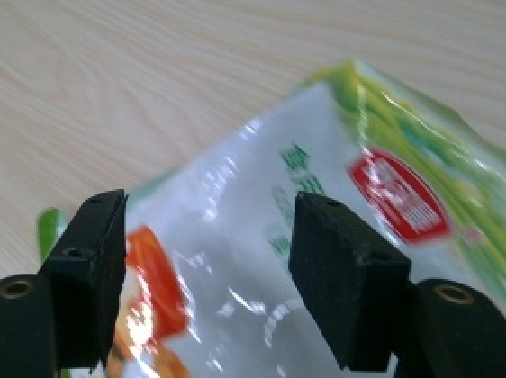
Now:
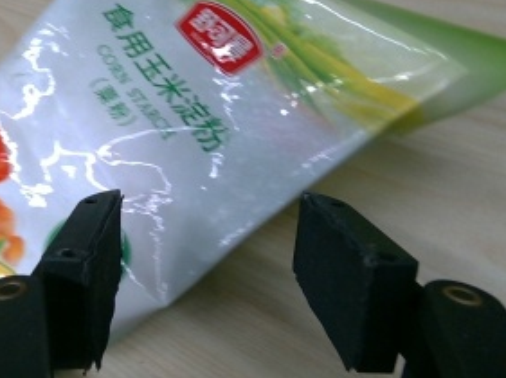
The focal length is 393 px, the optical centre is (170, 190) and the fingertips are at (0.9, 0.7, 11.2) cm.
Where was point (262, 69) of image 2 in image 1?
[450, 250]
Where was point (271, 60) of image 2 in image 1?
[462, 243]
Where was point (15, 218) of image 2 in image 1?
out of view
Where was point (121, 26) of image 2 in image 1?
[296, 167]
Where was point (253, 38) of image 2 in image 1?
[439, 210]
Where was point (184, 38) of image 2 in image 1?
[356, 187]
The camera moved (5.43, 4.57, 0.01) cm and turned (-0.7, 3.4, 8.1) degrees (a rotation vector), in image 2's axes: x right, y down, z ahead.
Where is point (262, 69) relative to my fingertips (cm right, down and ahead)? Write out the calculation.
Same point in image 1: (450, 250)
Lens distortion: small
With the camera's turn undone = (450, 250) rotated by (0.7, -3.4, -8.1) degrees = (421, 206)
Disparity in x = 421 − 262 = 159 px
Pixels from centre = 421 − 170 = 251 px
Depth = (focal length × move right − pixels from centre × move ahead) / disparity = (393 × 5.43 − 251 × 0.01) / 159 = (2133.99 − 2.51) / 159 = 2131.48 / 159 = 13.4 cm
Right of the camera = (x − centre x) × depth / focal length = (262 − 170) × 13.4 / 393 = 3.1 cm
Down from the camera = (y − centre y) × depth / focal length = (69 − 190) × 13.4 / 393 = -4.1 cm
Offset = (right, down, depth) − fingertips = (3.1, -4.1, 13.4) − (0.9, 0.7, 11.2) = (2.2, -4.8, 2.2) cm
Between the fingers? no
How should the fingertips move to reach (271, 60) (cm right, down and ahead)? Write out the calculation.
Same point in image 1: (462, 243)
Lens distortion: small
With the camera's turn undone = (462, 243) rotated by (0.7, -3.4, -8.1) degrees = (431, 198)
Disparity in x = 431 − 271 = 160 px
Pixels from centre = 431 − 170 = 261 px
Depth = (focal length × move right − pixels from centre × move ahead) / disparity = (393 × 5.43 − 261 × 0.01) / 160 = (2133.99 − 2.61) / 160 = 2131.38 / 160 = 13.3 cm
Right of the camera = (x − centre x) × depth / focal length = (271 − 170) × 13.3 / 393 = 3.4 cm
Down from the camera = (y − centre y) × depth / focal length = (60 − 190) × 13.3 / 393 = -4.4 cm
Offset = (right, down, depth) − fingertips = (3.4, -4.4, 13.3) − (0.9, 0.7, 11.2) = (2.5, -5.1, 2.1) cm
Between the fingers? no
